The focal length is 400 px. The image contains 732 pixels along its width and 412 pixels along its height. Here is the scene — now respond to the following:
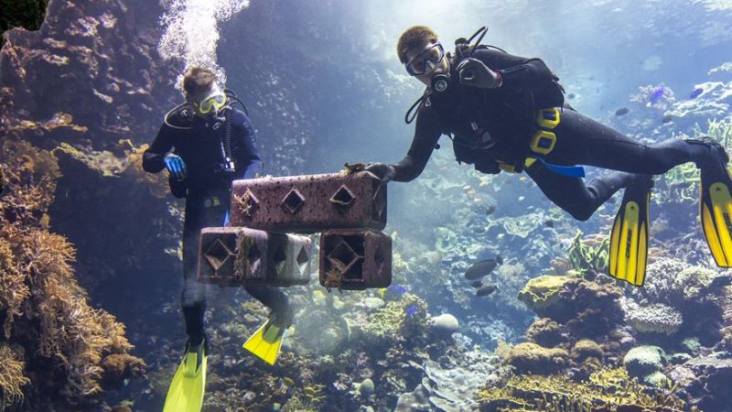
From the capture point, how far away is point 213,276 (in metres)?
2.95

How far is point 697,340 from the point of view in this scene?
7215mm

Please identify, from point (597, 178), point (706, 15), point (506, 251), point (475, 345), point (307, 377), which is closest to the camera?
point (597, 178)

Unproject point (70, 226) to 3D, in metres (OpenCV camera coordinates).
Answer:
(-6.16, 0.43, 8.29)

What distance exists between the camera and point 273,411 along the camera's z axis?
616 centimetres

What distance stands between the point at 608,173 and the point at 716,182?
1109 mm

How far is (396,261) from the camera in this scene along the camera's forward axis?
48.1 ft

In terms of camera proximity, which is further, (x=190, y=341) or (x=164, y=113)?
(x=164, y=113)

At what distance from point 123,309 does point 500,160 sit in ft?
28.9

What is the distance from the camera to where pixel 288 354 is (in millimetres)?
7156

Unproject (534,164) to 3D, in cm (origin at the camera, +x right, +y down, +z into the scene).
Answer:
(200, -49, 471)

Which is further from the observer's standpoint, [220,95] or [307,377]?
[307,377]

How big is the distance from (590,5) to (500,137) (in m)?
36.7

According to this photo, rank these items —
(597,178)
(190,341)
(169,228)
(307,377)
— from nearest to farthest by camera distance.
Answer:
1. (190,341)
2. (597,178)
3. (307,377)
4. (169,228)

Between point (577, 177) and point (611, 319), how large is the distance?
4468 millimetres

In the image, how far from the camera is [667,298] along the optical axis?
7883 millimetres

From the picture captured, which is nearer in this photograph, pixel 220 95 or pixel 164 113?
pixel 220 95

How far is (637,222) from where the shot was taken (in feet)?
16.9

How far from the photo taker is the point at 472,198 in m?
20.0

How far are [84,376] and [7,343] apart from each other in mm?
939

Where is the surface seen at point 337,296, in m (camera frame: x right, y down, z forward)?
(-0.77, 2.42, 10.67)

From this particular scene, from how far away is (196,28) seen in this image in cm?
1305

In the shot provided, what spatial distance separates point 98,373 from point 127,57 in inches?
307
